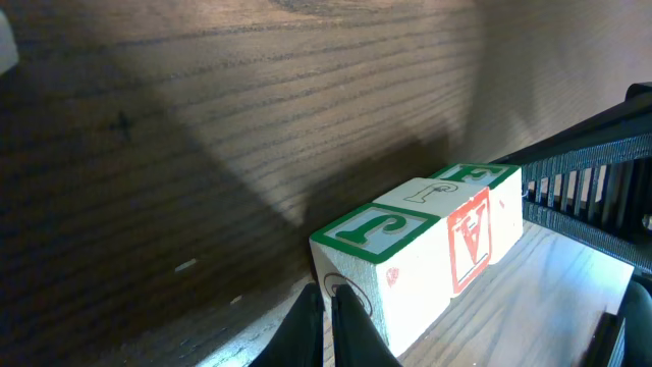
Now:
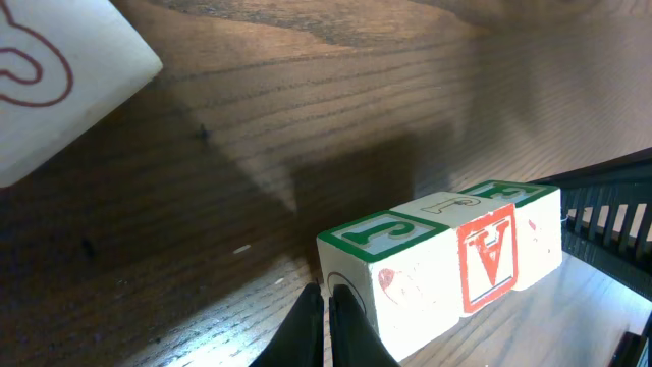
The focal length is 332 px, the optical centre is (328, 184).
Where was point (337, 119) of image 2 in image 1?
[302, 103]
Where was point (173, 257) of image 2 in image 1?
[89, 284]
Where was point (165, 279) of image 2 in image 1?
[79, 313]
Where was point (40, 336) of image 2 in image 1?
out of view
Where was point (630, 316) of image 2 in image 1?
[607, 296]
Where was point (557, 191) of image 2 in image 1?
moved
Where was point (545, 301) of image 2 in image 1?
[531, 291]
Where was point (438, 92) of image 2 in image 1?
[419, 71]
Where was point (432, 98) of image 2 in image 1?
[412, 78]
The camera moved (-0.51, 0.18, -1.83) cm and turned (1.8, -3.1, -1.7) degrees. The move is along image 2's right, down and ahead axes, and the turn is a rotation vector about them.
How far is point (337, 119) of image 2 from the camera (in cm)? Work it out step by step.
Match in image 1: (302, 103)
Lens distortion: small
Without the rotation = (302, 103) rotated by (-1.8, 3.1, 1.7) degrees = (322, 114)
Shift in x = 322 − 337 = -15 px
Pixels from centre = 322 − 328 = -6 px
Depth = (focal length × move right − pixels from centre × move ahead) ÷ shift = (332 × (-0.51) − (-6) × (-1.83)) ÷ (-15) = (-169.32 − 10.98) ÷ (-15) = -180.3 ÷ (-15) = 12.0 cm
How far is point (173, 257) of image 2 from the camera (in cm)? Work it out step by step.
Match in image 1: (89, 284)
Lens distortion: small
Without the rotation = (89, 284) rotated by (-1.8, 3.1, 1.7) degrees = (110, 285)
Shift in x = 110 − 173 = -63 px
Pixels from centre = 110 − 328 = -218 px
Depth = (focal length × move right − pixels from centre × move ahead) ÷ shift = (332 × (-0.51) − (-218) × (-1.83)) ÷ (-63) = (-169.32 − 398.94) ÷ (-63) = -568.26 ÷ (-63) = 9.0 cm
